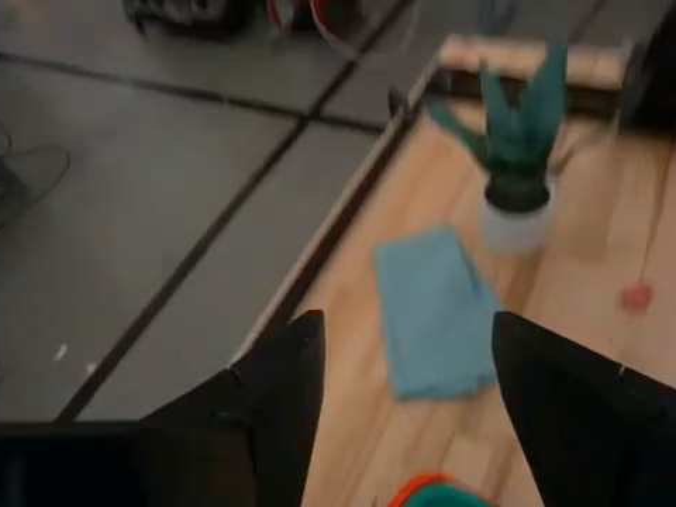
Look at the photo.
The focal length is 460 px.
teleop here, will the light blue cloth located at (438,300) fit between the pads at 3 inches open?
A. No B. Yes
A
